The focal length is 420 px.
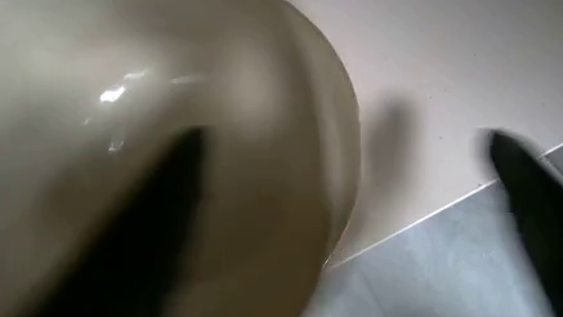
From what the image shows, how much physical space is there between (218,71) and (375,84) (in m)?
0.06

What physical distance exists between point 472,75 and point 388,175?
0.05m

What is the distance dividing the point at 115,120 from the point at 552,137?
0.539ft

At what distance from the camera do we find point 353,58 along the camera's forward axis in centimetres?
17.1

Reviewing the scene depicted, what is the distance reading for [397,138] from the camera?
0.552ft

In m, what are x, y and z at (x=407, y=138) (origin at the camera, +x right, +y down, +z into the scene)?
(0.051, -0.008, 0.167)

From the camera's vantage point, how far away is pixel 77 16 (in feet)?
0.47

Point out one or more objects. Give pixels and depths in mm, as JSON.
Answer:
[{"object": "bowl", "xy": [101, 86], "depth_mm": 161}]

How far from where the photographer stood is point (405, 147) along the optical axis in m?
0.17

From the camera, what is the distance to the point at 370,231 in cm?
17.5

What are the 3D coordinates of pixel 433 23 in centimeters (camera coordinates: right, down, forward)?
(5.9, -5.3, 16.0)

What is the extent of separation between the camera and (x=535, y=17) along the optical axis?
148 mm

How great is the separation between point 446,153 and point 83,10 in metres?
0.14

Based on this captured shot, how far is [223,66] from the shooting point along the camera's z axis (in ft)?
0.51

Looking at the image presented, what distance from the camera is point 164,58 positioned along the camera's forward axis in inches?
6.18
